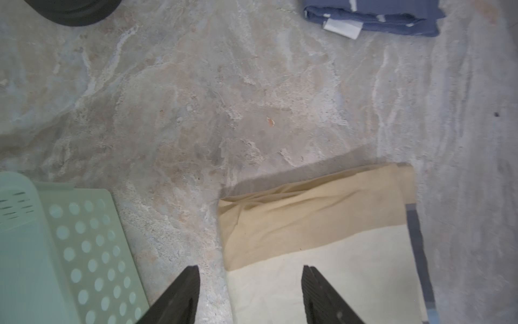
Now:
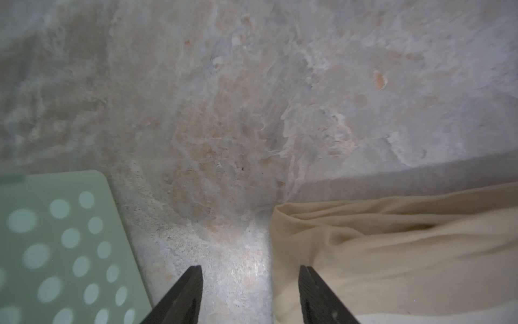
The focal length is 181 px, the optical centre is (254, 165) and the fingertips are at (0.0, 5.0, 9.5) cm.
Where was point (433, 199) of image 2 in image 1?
[309, 183]
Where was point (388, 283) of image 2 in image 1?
[285, 231]
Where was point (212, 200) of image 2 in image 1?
[181, 201]
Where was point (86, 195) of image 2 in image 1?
[101, 202]
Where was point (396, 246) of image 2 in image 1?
[281, 207]
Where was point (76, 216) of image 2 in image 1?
[96, 214]
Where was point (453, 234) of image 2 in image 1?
[311, 198]
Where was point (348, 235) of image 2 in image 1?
[255, 204]
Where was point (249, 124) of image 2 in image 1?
[200, 152]
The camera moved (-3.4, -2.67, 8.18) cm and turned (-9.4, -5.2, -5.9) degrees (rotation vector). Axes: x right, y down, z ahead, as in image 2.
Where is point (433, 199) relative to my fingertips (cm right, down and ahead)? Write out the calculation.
In image 1: (309, 183)
Lens distortion: small
With the camera's turn undone = (309, 183) rotated by (9.4, 5.2, 5.9) degrees = (326, 160)
Parallax in x = 326 − 433 = -107 px
Pixels from centre = 326 − 254 = 72 px
Depth = (focal length × move right − pixels from centre × move ahead) ÷ parallax = (181 × (-3.4) − 72 × 8.18) ÷ (-107) = (-615.4 − 588.96) ÷ (-107) = -1204.36 ÷ (-107) = 11.3 cm
Right of the camera = (x − centre x) × depth ÷ focal length = (433 − 254) × 11.3 ÷ 181 = 11.2 cm
Down from the camera = (y − centre y) × depth ÷ focal length = (199 − 165) × 11.3 ÷ 181 = 2.1 cm
From the fingertips = (right, down, depth) − fingertips = (11.2, 2.1, 11.3) − (0.0, 5.0, 9.5) = (11.2, -2.9, 1.8) cm
Is that point where the fingertips would close? no
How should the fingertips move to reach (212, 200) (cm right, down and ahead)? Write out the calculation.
In image 1: (181, 201)
Lens distortion: small
With the camera's turn undone = (181, 201) rotated by (9.4, 5.2, 5.9) degrees = (199, 164)
Parallax in y = 164 − 200 = -36 px
Pixels from centre = 164 − 165 = -1 px
Depth = (focal length × move down − pixels from centre × move ahead) ÷ parallax = (181 × (-2.67) − (-1) × 8.18) ÷ (-36) = (-483.27 − (-8.18)) ÷ (-36) = -475.09 ÷ (-36) = 13.2 cm
Right of the camera ≈ -3.0 cm
Down from the camera ≈ 2.4 cm
From the fingertips = (right, down, depth) − fingertips = (-3.0, 2.4, 13.2) − (0.0, 5.0, 9.5) = (-3.0, -2.6, 3.7) cm
Is that point where the fingertips would close? no
